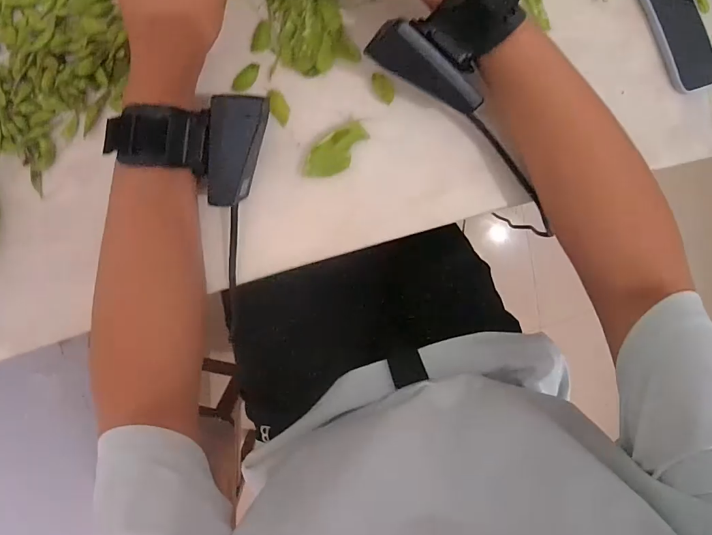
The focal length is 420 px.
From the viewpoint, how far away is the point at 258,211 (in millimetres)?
280

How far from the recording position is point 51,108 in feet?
0.819

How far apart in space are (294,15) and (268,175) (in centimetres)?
11.2

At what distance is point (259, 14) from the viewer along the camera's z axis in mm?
244

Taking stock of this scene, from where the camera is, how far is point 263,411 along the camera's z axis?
0.399 m

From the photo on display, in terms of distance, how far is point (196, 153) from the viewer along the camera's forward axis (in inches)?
9.02

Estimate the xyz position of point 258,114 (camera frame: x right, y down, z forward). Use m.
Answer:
(-0.059, -0.097, 0.246)

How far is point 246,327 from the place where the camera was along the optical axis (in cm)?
40.7

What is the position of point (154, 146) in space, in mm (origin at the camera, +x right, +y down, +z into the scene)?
(-114, -72, 215)

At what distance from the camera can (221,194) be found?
0.806 feet

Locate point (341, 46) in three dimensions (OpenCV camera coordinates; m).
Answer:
(-0.006, -0.144, 0.247)

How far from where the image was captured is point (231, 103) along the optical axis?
0.241 metres

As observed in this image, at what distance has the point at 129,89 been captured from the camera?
201 mm
